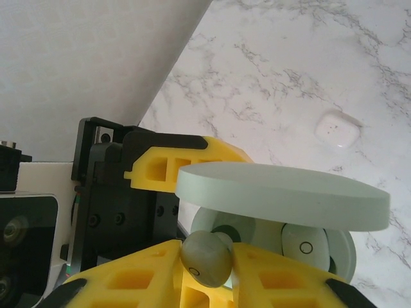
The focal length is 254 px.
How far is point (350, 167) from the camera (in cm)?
37.3
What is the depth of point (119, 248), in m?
0.13
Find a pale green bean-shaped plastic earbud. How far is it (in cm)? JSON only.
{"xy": [204, 258], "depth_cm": 8.2}
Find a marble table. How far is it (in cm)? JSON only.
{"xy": [270, 77], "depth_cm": 48.0}
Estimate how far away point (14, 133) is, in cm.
55.5
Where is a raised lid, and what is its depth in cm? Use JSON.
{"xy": [282, 196], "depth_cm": 5.7}
